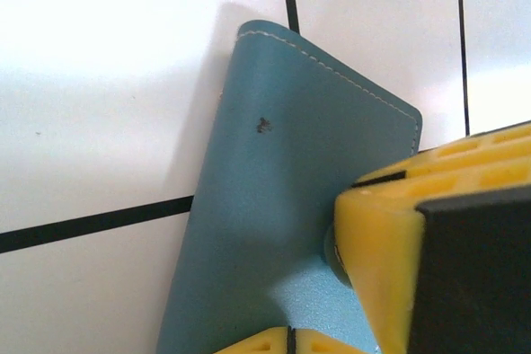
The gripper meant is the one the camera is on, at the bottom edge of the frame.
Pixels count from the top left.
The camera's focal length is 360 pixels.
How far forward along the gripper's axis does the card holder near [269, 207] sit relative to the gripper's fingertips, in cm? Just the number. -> 0.9
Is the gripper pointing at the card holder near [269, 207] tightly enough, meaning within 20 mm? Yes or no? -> no
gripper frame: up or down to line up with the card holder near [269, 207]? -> up
